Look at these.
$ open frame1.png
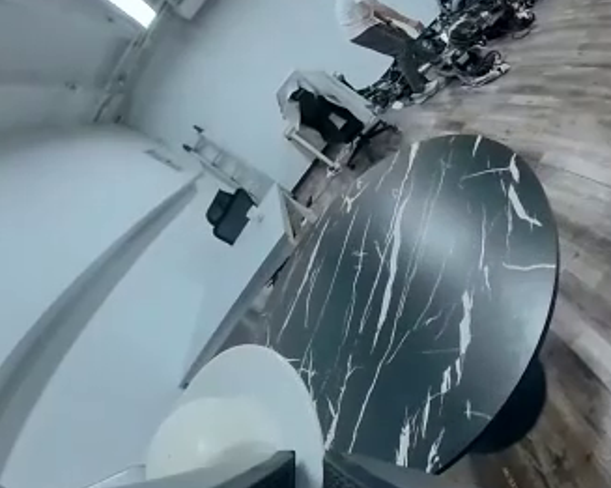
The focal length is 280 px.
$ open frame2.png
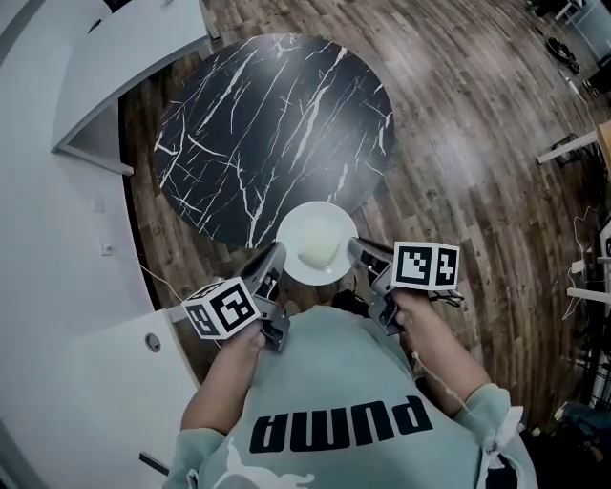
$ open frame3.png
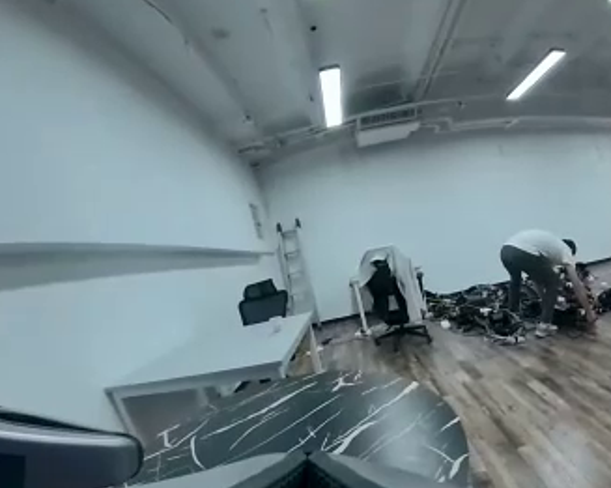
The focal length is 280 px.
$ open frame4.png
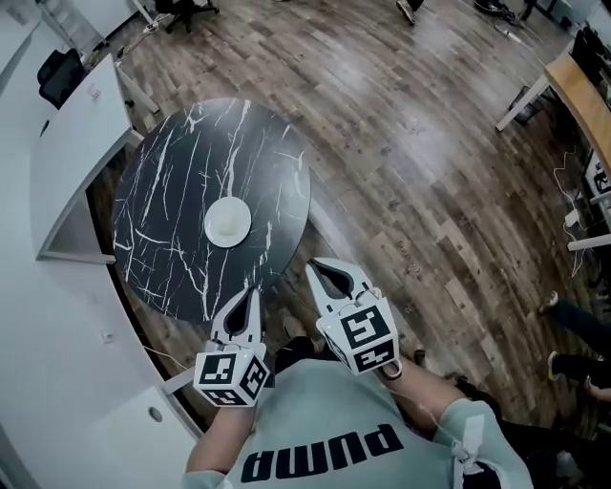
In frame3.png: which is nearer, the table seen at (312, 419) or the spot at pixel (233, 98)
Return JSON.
{"result": "table seen at (312, 419)"}
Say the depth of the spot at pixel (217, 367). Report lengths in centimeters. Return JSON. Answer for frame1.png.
{"result_cm": 14}
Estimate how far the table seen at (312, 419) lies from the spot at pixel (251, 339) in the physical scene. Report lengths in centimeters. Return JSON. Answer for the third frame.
{"result_cm": 97}
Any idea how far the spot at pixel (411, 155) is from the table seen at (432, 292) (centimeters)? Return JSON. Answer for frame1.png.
{"result_cm": 39}
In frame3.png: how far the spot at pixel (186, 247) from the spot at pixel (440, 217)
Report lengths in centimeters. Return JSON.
{"result_cm": 384}
